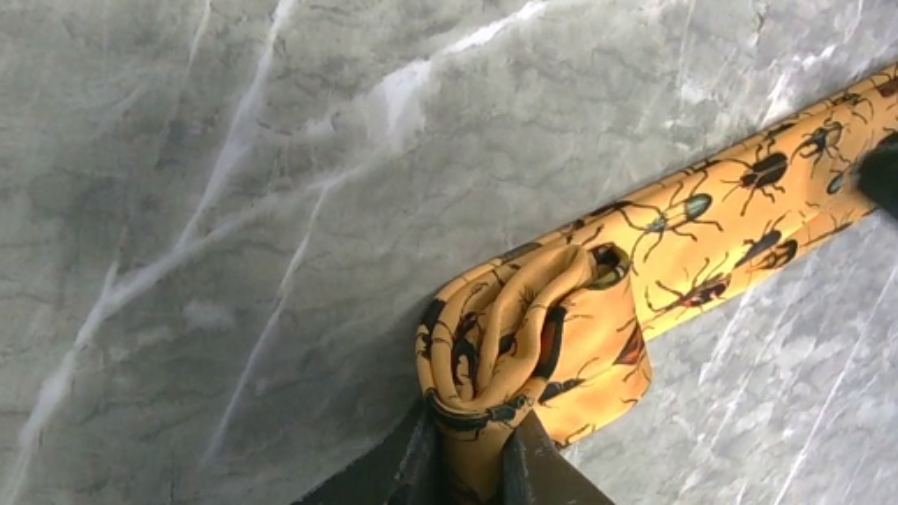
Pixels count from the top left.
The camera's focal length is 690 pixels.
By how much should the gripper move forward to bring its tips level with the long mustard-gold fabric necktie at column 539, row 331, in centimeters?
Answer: Around 0.8 cm.
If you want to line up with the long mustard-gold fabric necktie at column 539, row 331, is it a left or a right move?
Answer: Right.
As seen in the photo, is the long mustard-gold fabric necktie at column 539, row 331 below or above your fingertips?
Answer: Above.
